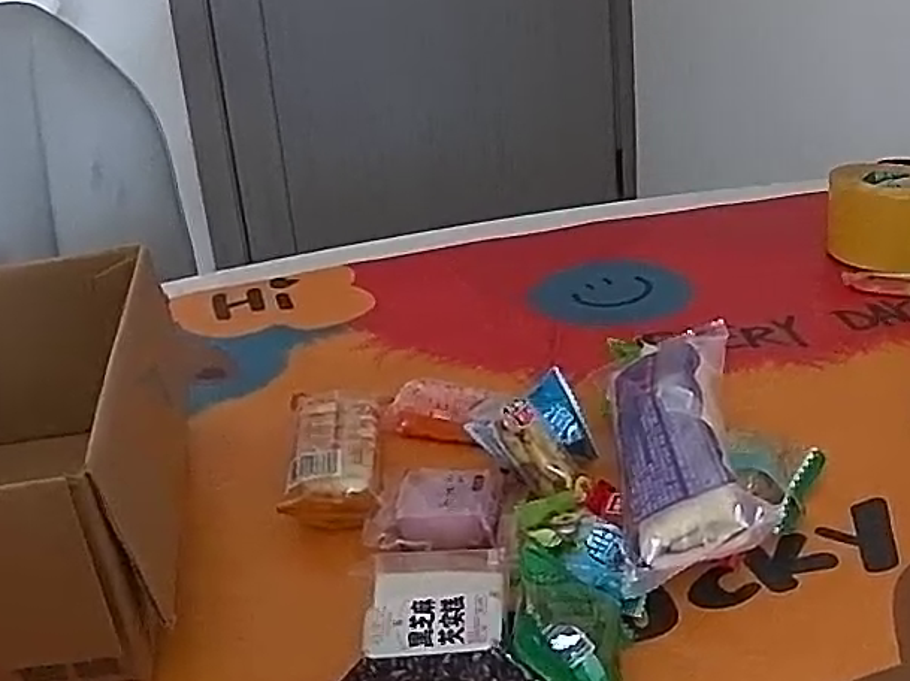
Compared with the green pack at (571, 647), does the biscuit pack at (335, 460) have more room between it and the photo's bottom edge?
(A) no
(B) yes
(B) yes
Which side edge, left or right, would the long purple-and-white pack at (671, 453) leave the frame through if it took the longest horizontal path out?
(A) right
(B) left
(B) left
To have a horizontal scan of the image reach the biscuit pack at (335, 460) before the long purple-and-white pack at (671, 453), should it begin at the left or right edge?
(A) left
(B) right
(A) left
